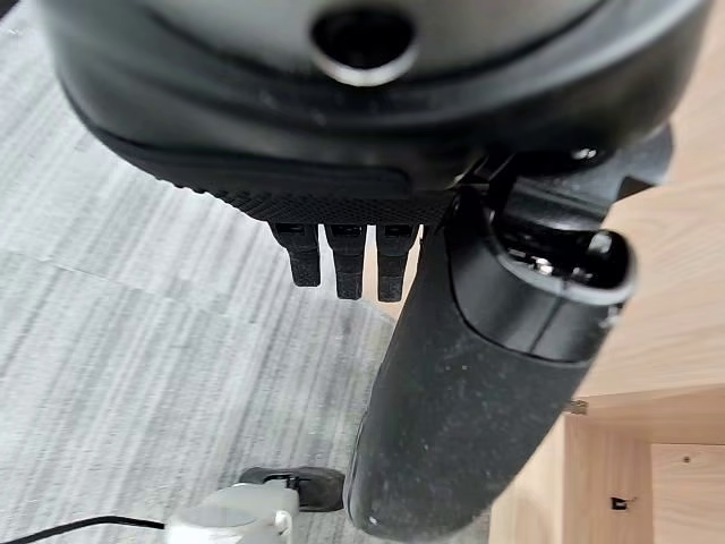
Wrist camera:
<question>Based on this photo, what's the distance between the surface at (701, 334) and the surface at (588, 418)? Report lengths in m.</question>
<answer>about 0.334 m</answer>
<question>Pick the farther one: the surface at (562, 43) or the surface at (182, 507).</question>
<answer>the surface at (182, 507)</answer>
<question>How far off is the surface at (673, 453) from whoever took this picture? Report lengths in m.</question>
<answer>about 0.639 m</answer>
<question>depth of the surface at (701, 334)
Report lengths in m.</question>
<answer>about 0.368 m</answer>
<question>What's the straight distance from the surface at (579, 451) over to the surface at (344, 283)? Report lengths in m.</question>
<answer>about 0.643 m</answer>
<question>Okay, the surface at (344, 283) versus the surface at (579, 451): which one's closer to the camera?</question>
<answer>the surface at (344, 283)</answer>
<question>What's the depth to the surface at (588, 418)? Report lengths in m.</question>
<answer>about 0.636 m</answer>
